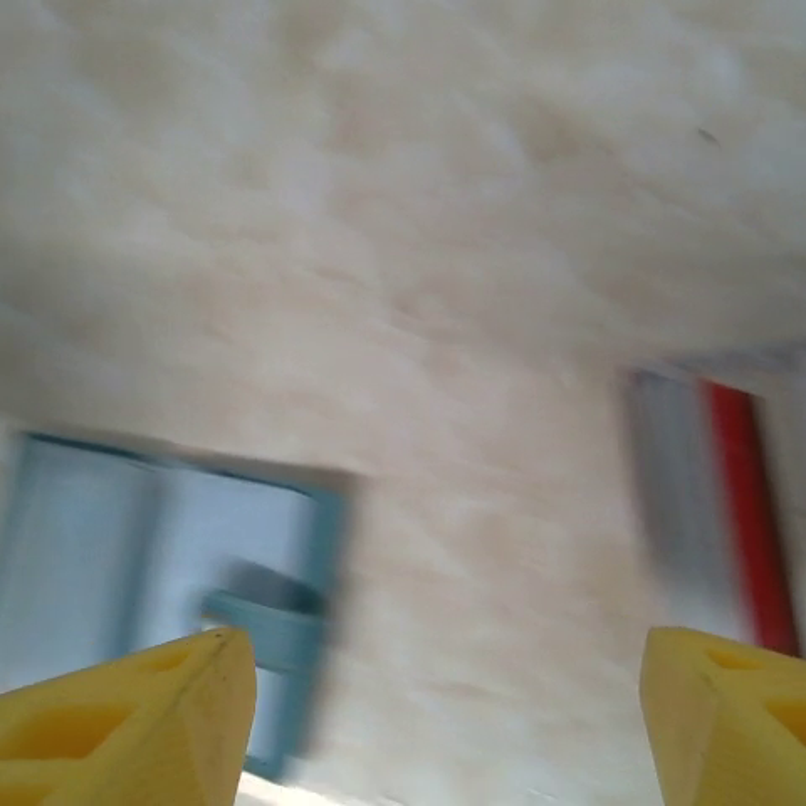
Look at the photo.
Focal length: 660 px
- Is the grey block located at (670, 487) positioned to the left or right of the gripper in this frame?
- right
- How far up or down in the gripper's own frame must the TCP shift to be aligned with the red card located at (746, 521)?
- down 0.058 meters
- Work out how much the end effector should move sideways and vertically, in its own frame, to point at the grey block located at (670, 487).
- right 0.079 meters; down 0.051 meters
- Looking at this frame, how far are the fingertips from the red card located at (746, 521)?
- 0.163 meters
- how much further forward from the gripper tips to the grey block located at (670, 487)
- 0.125 meters
